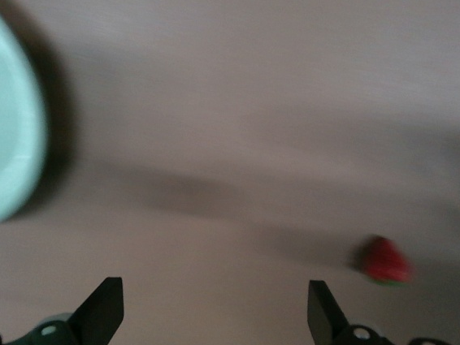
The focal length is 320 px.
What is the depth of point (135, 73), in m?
0.23
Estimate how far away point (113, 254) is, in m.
0.28
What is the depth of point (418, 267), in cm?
26.9
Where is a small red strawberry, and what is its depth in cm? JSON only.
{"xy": [384, 264], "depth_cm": 24.9}
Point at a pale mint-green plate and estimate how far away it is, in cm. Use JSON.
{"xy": [10, 127], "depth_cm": 24.1}
